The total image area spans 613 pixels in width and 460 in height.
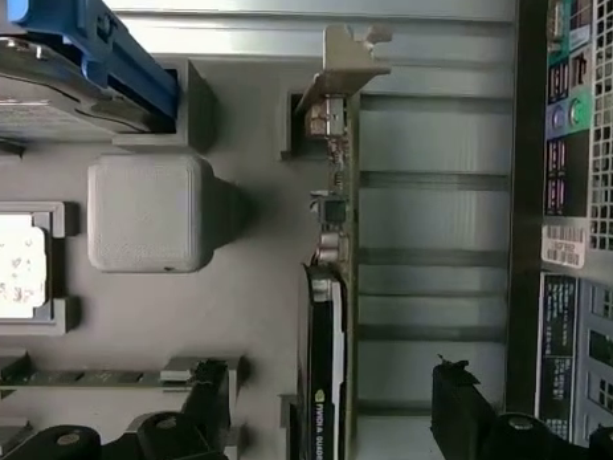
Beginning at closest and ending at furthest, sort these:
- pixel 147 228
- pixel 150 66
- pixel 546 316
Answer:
1. pixel 147 228
2. pixel 150 66
3. pixel 546 316

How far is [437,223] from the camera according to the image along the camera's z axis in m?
0.271

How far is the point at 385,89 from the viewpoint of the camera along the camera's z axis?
10.54 inches

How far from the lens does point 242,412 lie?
0.269 m

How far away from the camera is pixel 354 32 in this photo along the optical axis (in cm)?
26.4

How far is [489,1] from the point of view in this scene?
0.265 metres

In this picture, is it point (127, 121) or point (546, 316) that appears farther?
point (546, 316)

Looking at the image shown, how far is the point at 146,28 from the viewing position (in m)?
0.265

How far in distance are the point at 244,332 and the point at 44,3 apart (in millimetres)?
191

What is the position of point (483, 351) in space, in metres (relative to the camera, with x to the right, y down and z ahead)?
(0.093, 0.064, 0.274)

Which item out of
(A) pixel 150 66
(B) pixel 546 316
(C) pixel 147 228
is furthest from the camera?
(B) pixel 546 316

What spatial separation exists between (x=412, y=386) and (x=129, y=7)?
0.806 ft

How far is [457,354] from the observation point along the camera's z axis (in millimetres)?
274

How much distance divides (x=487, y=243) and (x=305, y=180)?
3.94 inches

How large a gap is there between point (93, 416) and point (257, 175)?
15.0 centimetres

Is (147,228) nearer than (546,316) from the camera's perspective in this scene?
Yes

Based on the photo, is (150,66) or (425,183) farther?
(425,183)

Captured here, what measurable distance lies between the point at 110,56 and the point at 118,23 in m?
0.012

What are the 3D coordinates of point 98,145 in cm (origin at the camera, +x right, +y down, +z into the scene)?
(-10.4, -4.3, 25.9)

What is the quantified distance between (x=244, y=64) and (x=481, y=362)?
0.197 m

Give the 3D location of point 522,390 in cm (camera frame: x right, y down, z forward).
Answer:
(10.7, 7.9, 26.0)

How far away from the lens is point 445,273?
0.894ft

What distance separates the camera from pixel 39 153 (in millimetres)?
261
